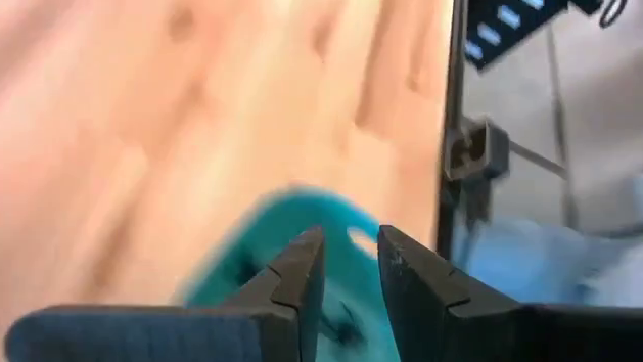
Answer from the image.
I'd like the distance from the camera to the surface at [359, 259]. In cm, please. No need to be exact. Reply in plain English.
That's 20 cm.
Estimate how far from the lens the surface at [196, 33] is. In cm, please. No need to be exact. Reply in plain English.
Close to 26 cm.
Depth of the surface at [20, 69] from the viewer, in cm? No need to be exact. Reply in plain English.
It's 20 cm away.
